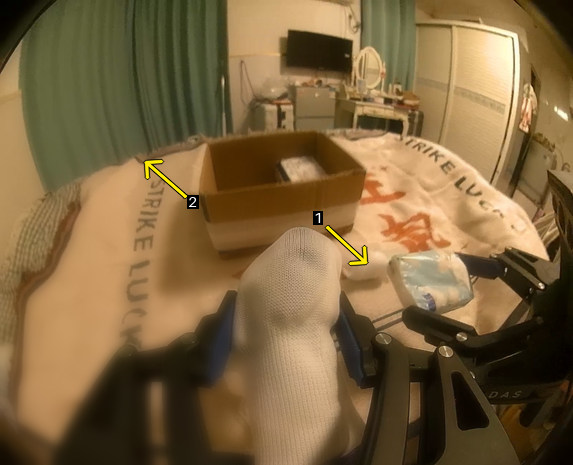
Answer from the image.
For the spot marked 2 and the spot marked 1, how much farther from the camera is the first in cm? 30.6
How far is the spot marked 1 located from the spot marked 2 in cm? 64.4
